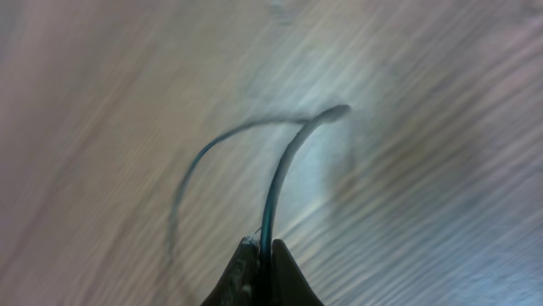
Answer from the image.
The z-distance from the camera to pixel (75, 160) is 301 millimeters.
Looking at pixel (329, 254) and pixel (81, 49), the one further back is pixel (81, 49).
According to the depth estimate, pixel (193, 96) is 249 millimeters from the camera.
